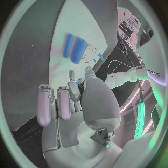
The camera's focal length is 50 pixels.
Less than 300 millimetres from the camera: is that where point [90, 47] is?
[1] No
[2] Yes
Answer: 2
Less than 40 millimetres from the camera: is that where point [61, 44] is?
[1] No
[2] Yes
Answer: 1
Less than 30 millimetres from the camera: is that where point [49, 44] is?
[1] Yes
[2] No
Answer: 2
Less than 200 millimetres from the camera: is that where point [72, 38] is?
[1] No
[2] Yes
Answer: 2
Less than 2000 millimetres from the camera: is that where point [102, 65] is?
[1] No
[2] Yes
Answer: 2
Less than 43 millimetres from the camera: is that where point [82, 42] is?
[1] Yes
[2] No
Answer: 2
